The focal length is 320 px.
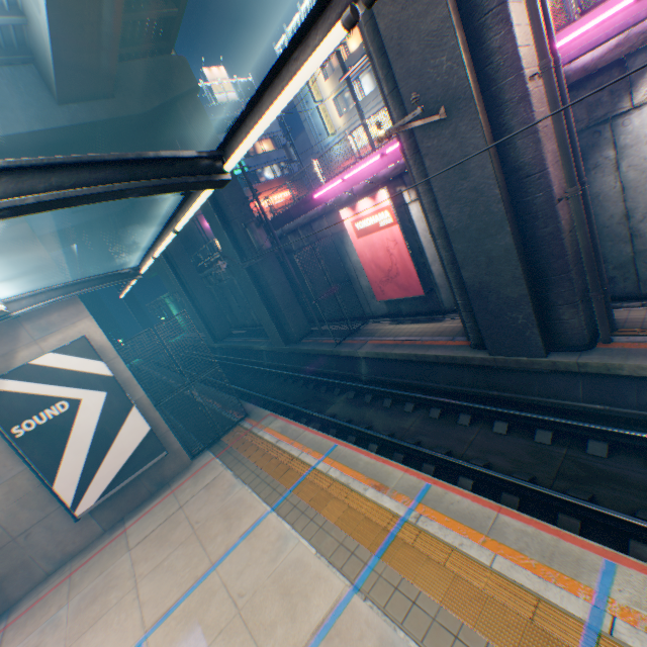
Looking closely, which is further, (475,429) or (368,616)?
(475,429)

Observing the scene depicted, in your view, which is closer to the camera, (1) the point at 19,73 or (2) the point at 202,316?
(1) the point at 19,73

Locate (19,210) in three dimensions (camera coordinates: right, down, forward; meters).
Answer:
(-2.49, -0.92, 2.65)

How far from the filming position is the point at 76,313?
980 centimetres

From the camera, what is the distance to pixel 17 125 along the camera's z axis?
468 inches

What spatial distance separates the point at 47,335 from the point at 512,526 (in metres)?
12.2

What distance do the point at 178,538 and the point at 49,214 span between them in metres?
25.2

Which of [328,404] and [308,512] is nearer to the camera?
[308,512]

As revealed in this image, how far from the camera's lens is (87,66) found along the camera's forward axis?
11516 mm

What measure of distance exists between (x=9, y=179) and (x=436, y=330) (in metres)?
12.4

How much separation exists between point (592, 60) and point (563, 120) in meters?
1.55

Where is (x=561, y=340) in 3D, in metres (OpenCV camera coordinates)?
(6.15, 0.43, 8.35)

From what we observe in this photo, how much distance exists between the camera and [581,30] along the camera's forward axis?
714 centimetres

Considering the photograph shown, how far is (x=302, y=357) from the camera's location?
18.5 m

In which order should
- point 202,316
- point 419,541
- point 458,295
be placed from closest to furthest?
1. point 419,541
2. point 458,295
3. point 202,316

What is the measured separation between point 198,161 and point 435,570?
6624mm

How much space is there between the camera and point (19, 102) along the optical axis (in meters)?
11.9

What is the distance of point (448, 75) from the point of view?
6883 mm

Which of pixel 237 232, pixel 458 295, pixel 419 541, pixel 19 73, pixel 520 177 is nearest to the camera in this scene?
pixel 419 541

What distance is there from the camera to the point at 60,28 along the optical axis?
9.72 meters

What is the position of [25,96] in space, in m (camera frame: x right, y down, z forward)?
(-11.09, -8.46, 12.05)

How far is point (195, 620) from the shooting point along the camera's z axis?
6.06 m

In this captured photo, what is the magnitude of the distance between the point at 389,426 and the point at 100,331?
383 inches
